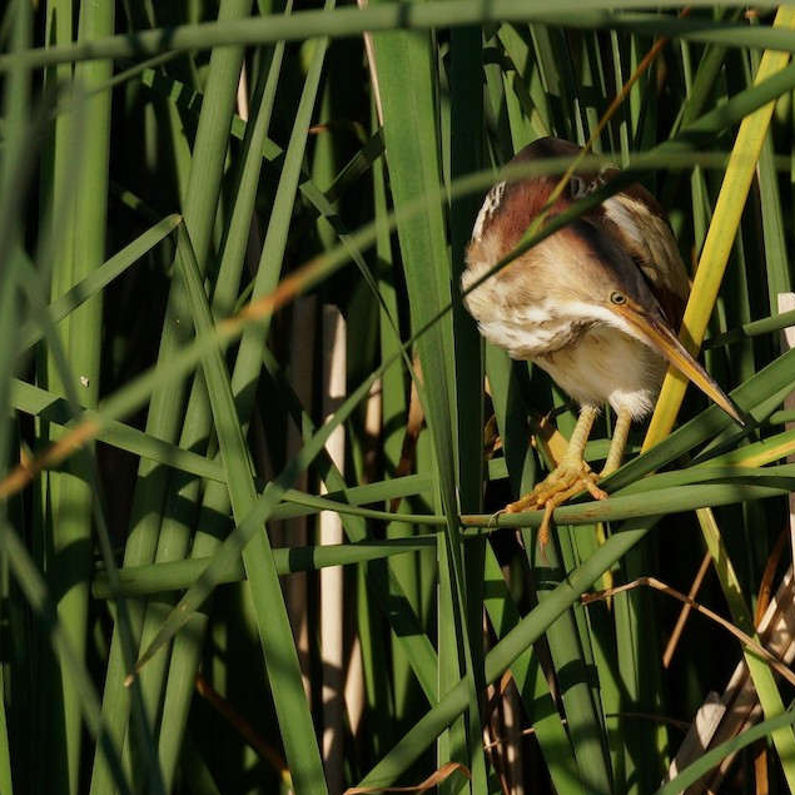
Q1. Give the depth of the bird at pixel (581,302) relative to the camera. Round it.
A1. 60 cm

